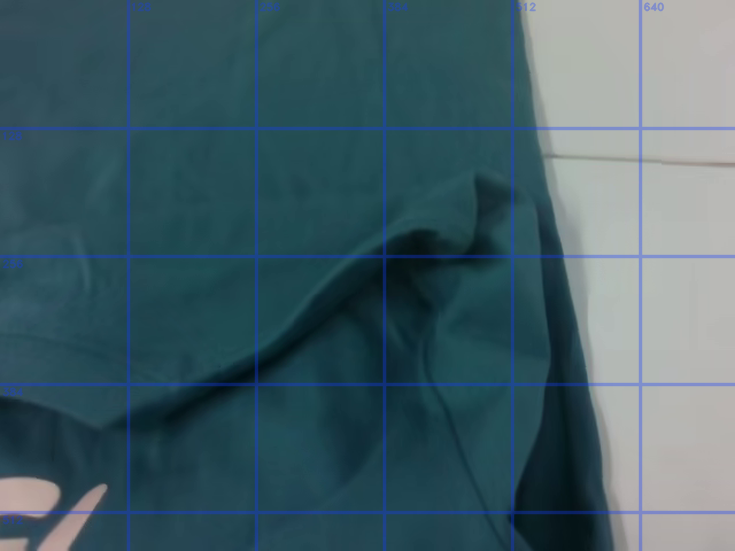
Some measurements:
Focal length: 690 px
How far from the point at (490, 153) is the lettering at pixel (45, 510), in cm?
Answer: 23.9
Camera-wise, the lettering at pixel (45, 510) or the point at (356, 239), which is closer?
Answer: lettering at pixel (45, 510)
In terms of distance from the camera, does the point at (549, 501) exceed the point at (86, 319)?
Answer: No.
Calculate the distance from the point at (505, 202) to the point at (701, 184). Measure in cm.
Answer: 9.4
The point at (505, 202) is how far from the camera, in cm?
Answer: 27.5
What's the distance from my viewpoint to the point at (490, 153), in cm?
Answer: 33.1
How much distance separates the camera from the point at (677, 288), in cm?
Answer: 27.5
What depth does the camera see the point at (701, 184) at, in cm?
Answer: 30.4
